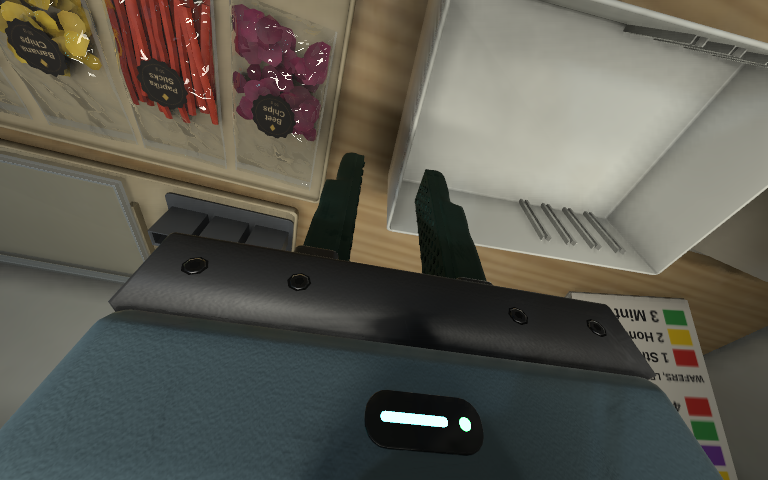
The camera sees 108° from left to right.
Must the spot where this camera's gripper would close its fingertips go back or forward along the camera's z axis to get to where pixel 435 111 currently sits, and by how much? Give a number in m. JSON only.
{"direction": "forward", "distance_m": 0.142}

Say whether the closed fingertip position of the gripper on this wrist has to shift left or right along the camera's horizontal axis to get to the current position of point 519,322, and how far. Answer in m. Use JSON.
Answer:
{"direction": "right", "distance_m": 0.027}

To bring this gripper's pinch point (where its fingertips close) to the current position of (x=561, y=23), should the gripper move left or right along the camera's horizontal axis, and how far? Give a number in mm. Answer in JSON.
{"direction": "right", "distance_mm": 147}

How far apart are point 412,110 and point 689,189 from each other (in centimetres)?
29.5

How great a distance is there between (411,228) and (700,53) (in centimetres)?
30.0

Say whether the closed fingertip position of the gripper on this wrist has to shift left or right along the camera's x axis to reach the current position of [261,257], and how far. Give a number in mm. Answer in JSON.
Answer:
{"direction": "left", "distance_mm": 31}

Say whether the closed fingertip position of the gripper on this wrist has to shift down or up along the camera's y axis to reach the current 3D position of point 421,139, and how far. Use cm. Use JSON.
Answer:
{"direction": "up", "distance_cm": 7.8}

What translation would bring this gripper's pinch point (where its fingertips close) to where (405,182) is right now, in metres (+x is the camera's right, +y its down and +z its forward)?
(0.022, -0.037, 0.193)

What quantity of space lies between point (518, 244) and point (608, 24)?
0.202 metres

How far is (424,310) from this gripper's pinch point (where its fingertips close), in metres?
0.100

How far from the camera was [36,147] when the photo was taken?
0.328m

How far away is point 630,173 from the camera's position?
332 millimetres

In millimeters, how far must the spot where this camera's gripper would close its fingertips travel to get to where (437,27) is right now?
103

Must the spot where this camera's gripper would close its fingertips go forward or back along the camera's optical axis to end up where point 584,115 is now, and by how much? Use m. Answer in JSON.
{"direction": "forward", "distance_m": 0.142}

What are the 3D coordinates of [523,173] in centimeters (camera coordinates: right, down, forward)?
(16.4, -7.8, 33.5)

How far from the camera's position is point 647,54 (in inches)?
10.05

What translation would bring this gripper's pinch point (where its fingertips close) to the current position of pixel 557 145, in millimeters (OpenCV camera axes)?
(187, -72, 163)

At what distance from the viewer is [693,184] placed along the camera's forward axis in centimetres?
28.2

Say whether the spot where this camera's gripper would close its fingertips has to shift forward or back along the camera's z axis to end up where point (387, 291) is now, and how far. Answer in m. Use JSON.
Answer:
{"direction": "back", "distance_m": 0.086}

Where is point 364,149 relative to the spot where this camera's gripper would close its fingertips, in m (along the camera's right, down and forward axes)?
(-0.026, -0.071, 0.175)
